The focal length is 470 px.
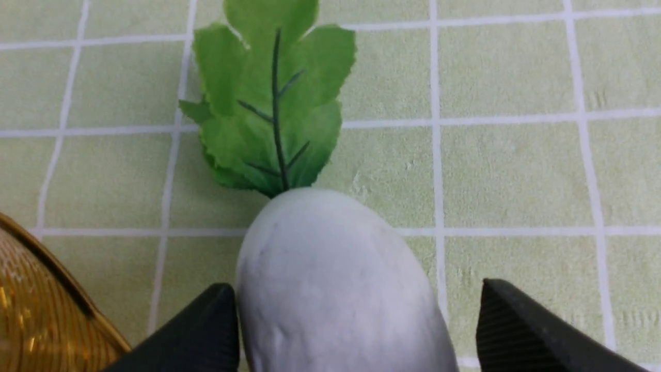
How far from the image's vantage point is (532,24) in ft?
0.54

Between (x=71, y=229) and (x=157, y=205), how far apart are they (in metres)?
0.03

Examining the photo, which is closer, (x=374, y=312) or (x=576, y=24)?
(x=374, y=312)

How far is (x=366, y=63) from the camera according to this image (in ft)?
0.55

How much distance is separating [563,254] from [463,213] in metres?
0.03

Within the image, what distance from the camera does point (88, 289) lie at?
157mm

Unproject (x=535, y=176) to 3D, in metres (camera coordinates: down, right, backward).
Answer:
(-0.006, 0.062, -0.149)

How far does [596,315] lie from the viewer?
0.446 ft

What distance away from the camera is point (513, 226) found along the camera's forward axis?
14.6 cm

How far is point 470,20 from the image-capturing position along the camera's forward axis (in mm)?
167

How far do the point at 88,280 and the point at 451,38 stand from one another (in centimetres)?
14.9

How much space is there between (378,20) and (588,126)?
8.0 cm

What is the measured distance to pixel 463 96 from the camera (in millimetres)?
159

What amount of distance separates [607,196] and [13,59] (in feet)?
0.73

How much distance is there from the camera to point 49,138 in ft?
0.57

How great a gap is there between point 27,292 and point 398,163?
0.11 m

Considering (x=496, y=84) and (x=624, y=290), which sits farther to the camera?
(x=496, y=84)

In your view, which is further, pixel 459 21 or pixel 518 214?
pixel 459 21

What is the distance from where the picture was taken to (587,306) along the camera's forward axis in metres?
0.14

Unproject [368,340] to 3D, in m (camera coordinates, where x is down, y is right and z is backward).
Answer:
(0.028, 0.005, -0.090)

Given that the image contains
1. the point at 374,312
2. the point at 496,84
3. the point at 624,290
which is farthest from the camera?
the point at 496,84

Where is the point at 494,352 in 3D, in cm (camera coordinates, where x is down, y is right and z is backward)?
(3.6, 3.5, -10.6)

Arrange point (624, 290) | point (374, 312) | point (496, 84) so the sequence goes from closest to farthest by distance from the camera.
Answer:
1. point (374, 312)
2. point (624, 290)
3. point (496, 84)
